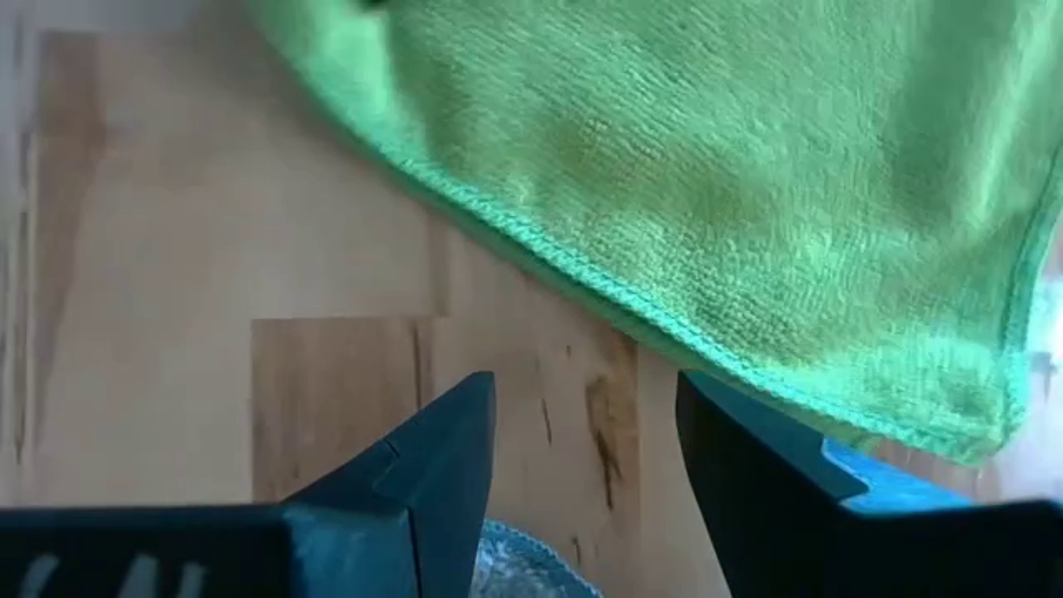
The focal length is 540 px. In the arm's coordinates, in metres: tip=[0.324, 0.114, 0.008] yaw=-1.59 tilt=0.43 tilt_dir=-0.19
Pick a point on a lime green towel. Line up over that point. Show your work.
Lime green towel: at (761, 166)
Spot straight below the gripper: (578, 384)
Offset right in the picture ≈ 0.046 m
Offset up in the picture ≈ 0.054 m
Picture right, in the arm's axes = (cos(yaw), sin(yaw)) = (cos(-1.59), sin(-1.59)) = (-0.019, -1.000)
Picture up, in the arm's axes = (-sin(yaw), cos(yaw)) = (1.000, -0.019)
Move = offset right × picture right + offset up × picture up = 0.046 × (-0.019, -1.000) + 0.054 × (1.000, -0.019) = (0.053, -0.047) m
New position = tip + move = (0.324, 0.114) + (0.053, -0.047) = (0.377, 0.067) m
Distance to move = √(0.053² + (-0.047)²) = 0.071 m
Already lined up (within 0.02 m)? 0.071 ≥ 0.02, so no
